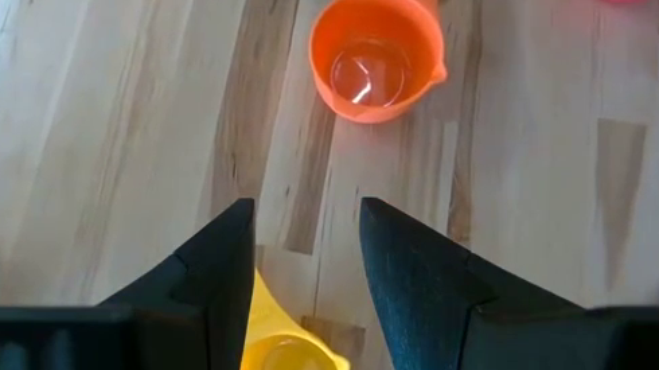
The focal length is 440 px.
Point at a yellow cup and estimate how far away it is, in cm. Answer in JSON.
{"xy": [287, 354], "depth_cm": 28.2}
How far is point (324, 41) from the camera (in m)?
0.305
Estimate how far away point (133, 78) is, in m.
0.353
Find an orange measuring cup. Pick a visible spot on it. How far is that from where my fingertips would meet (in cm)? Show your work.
Where the fingertips would meet: at (313, 220), depth ≈ 11.0 cm
Orange measuring cup: at (375, 43), depth ≈ 33.2 cm
Forward = object depth - fingertip depth = 33.2 - 11.0 = 22.2 cm
Right of the fingertips ≈ 6.8 cm
Down from the fingertips ≈ -9.6 cm
Total distance = sqrt(forward^2 + right^2 + down^2) = sqrt(22.2^2 + 6.8^2 + (-9.6)^2) = 25.1 cm
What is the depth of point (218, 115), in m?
0.338
